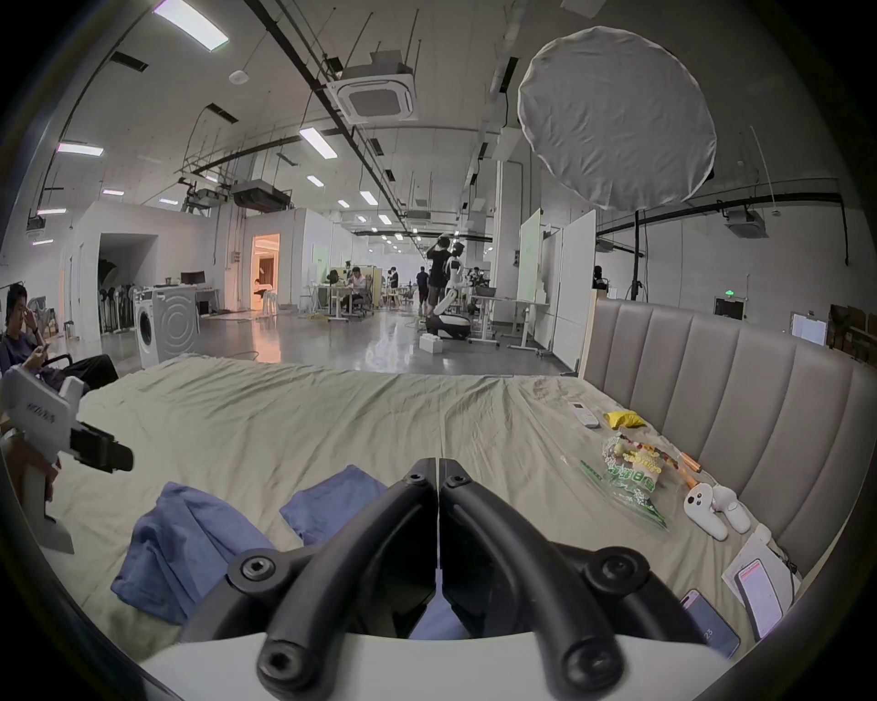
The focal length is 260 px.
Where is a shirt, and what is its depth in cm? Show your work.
Pixel: (440, 256)
Edges: (436, 287), (439, 248)
Apparent span = sqrt((439 - 436)**2 + (287 - 248)**2) = 39 px
Physical span ~ 63.5 cm
Distance = focal length * physical span / apparent span = 260 * 63.5 / 39 = 423.3 cm
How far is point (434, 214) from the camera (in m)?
7.078
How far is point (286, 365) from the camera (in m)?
0.939
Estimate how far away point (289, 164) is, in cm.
510.1
